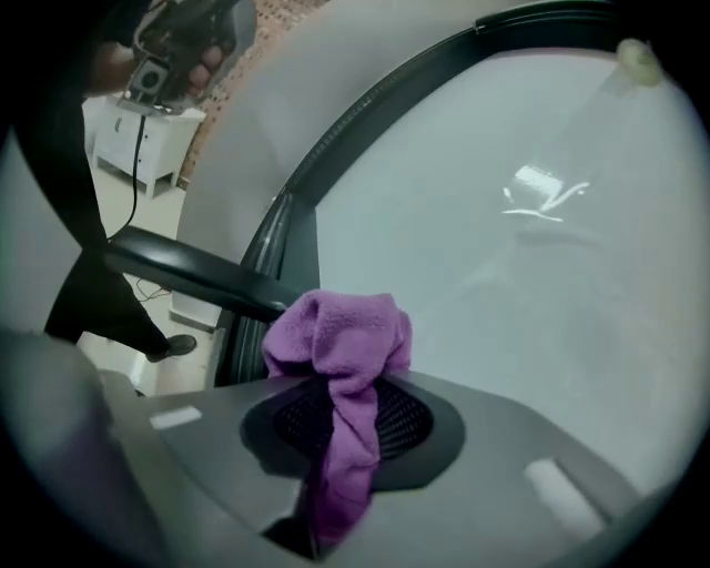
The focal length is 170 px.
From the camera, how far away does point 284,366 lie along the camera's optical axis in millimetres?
89

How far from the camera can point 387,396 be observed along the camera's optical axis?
81mm

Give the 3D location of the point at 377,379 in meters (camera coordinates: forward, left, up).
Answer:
(0.090, -0.013, -0.058)

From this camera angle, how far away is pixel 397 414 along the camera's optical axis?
7.1 cm

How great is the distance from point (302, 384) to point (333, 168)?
1.525ft

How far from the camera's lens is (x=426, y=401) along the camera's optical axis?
5.7cm

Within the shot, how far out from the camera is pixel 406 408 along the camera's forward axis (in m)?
0.066

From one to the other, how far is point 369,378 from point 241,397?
6.5 cm

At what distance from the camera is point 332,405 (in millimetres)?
89

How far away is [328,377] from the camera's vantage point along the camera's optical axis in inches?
3.44

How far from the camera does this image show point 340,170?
390 millimetres

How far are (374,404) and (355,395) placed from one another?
0.046 feet

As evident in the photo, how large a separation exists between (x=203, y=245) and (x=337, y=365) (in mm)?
722

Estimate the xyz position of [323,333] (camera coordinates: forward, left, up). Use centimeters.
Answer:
(8.6, 1.7, -2.8)
